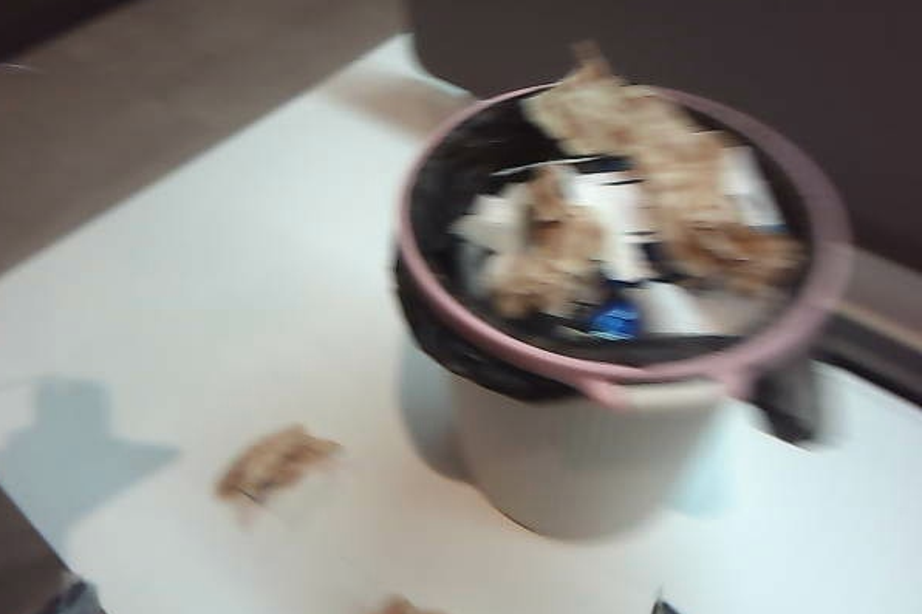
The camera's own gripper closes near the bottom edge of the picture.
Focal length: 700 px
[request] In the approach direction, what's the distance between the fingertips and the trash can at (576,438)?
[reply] around 0.248 m
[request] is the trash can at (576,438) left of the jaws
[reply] no
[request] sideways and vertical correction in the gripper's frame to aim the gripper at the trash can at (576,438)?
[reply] 0.083 m to the right, 0.179 m down
